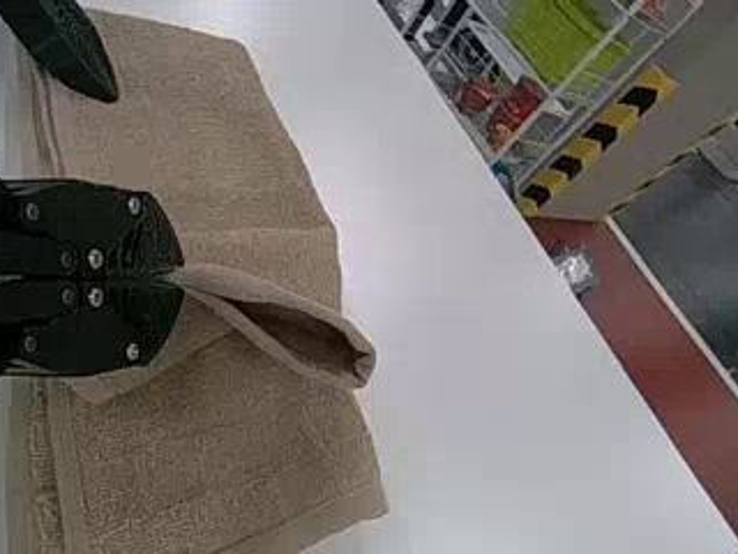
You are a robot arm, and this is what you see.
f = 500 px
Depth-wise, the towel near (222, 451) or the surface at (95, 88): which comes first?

towel near (222, 451)

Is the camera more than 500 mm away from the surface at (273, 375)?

No.

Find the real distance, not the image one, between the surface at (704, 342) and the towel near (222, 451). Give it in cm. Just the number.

328.5

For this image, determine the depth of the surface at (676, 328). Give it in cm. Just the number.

279.3

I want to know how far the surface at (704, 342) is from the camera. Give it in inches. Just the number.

112.9

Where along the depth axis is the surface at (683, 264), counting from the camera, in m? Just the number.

3.423

